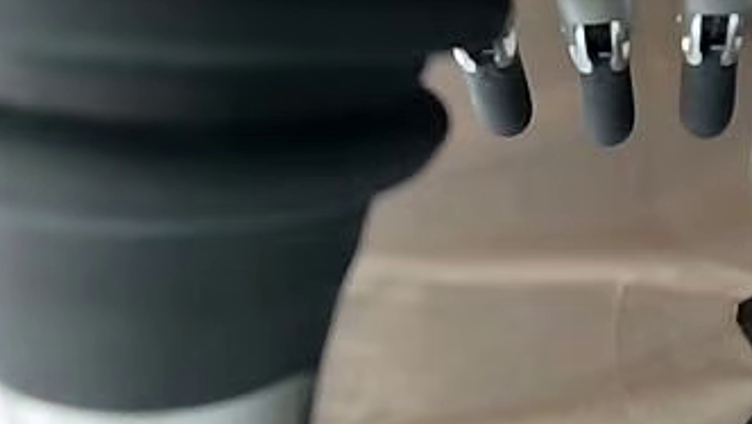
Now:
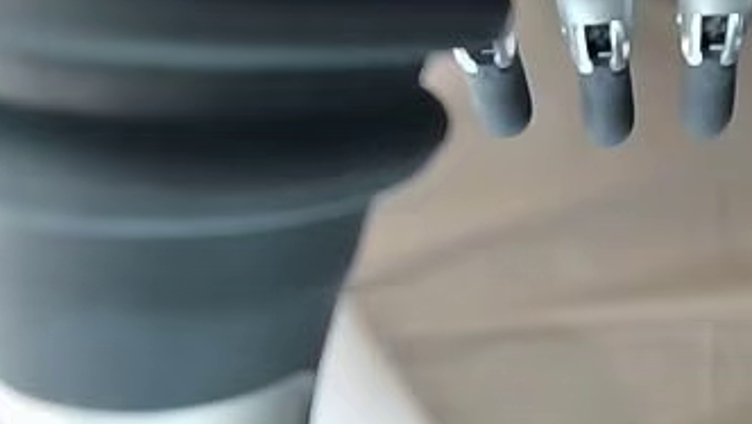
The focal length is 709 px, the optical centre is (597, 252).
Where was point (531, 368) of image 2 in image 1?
[446, 311]
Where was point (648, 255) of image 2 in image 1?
[571, 211]
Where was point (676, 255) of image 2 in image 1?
[597, 214]
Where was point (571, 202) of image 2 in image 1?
[502, 151]
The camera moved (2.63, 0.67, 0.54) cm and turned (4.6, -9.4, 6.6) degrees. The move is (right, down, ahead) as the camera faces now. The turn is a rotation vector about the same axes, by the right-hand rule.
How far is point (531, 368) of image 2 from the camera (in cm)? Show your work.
In image 1: (446, 311)
Lens distortion: small
With the camera's turn undone = (446, 311) rotated by (-4.6, 9.4, -6.6) degrees = (574, 377)
Disparity in x = 574 - 531 = 43 px
Pixels from centre = 574 - 597 = -23 px
Depth = (focal length · move right - pixels from centre · move ahead) / disparity = (709 · 2.63 - (-23) · 0.54) / 43 = (1864.67 - (-12.42)) / 43 = 1877.09 / 43 = 43.7 cm
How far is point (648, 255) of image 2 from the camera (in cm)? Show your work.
In image 1: (571, 211)
Lens distortion: small
With the camera's turn undone = (571, 211) rotated by (-4.6, 9.4, -6.6) degrees = (686, 264)
Disparity in x = 686 - 648 = 38 px
Pixels from centre = 686 - 597 = 89 px
Depth = (focal length · move right - pixels from centre · move ahead) / disparity = (709 · 2.63 - 89 · 0.54) / 38 = (1864.67 - 48.06) / 38 = 1816.61 / 38 = 47.8 cm
